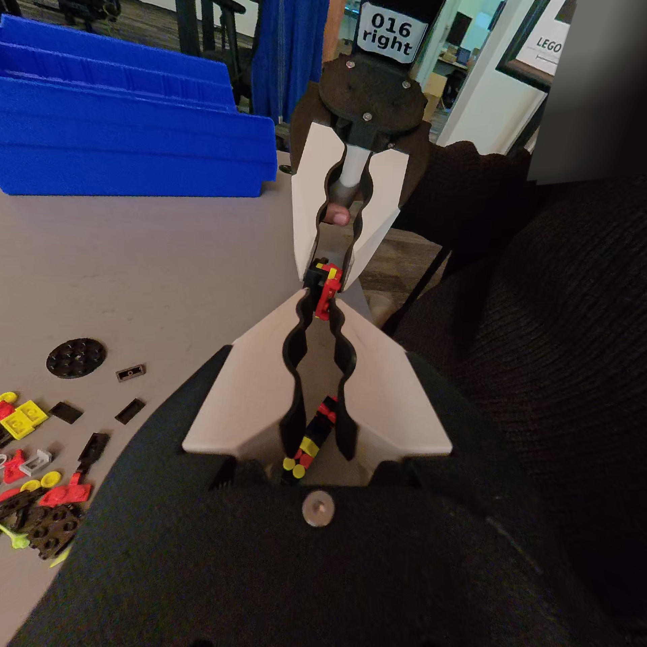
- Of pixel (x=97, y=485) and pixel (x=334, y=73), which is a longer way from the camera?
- That would be pixel (x=334, y=73).
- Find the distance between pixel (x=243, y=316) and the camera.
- 25.5cm from the camera.
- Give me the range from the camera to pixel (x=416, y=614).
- Approximately 3.9cm.
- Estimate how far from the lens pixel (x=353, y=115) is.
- It's about 17.4cm away.
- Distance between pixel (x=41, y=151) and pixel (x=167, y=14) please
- They're about 671.1cm apart.
